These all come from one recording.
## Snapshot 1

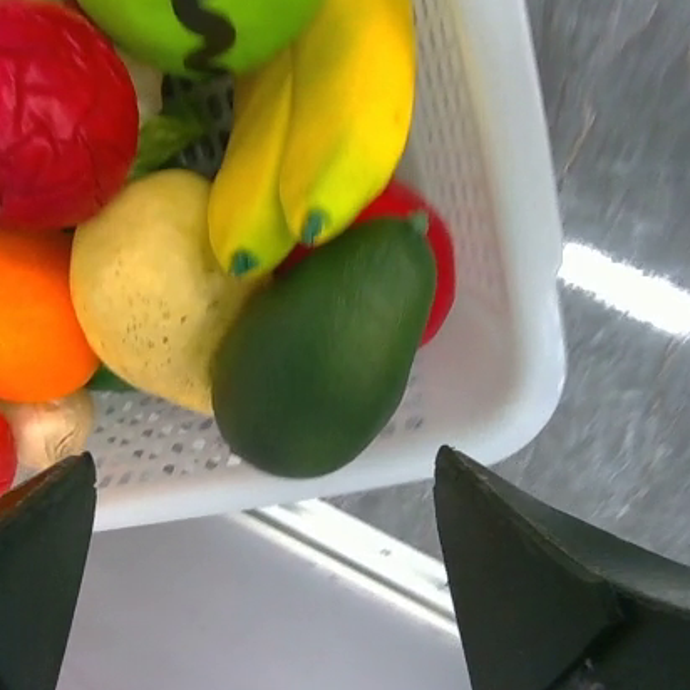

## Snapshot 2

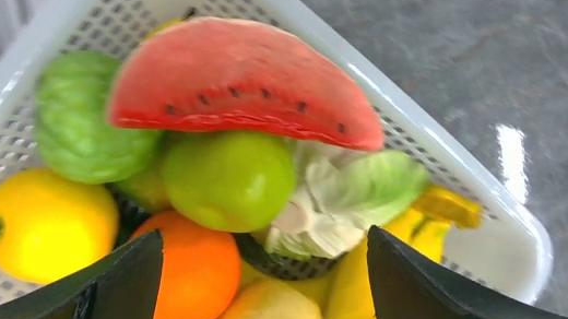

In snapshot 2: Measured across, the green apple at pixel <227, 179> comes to 7.7 cm.
